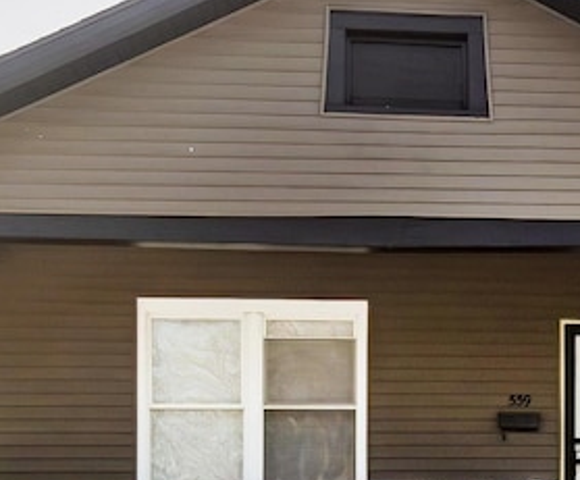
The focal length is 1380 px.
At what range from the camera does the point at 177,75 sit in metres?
10.2

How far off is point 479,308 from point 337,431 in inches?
63.3

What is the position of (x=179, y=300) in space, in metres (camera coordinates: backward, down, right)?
(-11.33, 0.49, -0.90)

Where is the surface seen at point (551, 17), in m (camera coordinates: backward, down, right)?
(-10.40, -1.68, 1.97)

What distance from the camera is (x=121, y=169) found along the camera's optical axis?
392 inches

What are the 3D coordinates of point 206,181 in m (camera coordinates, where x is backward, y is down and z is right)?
(-9.95, -0.41, -0.59)

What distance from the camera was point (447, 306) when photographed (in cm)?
1153

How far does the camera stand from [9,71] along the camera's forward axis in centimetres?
969

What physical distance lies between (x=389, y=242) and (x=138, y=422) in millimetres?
2680

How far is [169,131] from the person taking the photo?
33.0 ft

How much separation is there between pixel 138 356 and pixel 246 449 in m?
1.20

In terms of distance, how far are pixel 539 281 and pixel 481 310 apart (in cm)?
56

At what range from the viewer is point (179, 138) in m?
10.0

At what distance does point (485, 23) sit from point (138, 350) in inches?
150

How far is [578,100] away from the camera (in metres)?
10.2

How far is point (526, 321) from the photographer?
37.8 feet

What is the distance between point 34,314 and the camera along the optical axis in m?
11.5

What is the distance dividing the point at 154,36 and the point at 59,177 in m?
1.24
